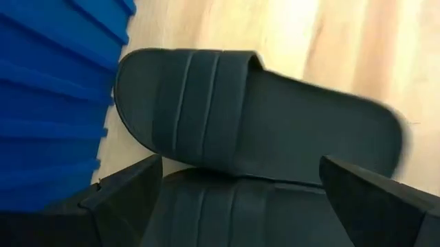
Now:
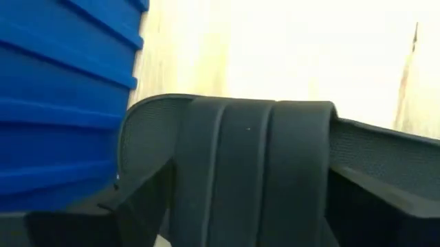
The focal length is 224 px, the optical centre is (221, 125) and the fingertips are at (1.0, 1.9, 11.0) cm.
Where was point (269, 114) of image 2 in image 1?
[217, 62]
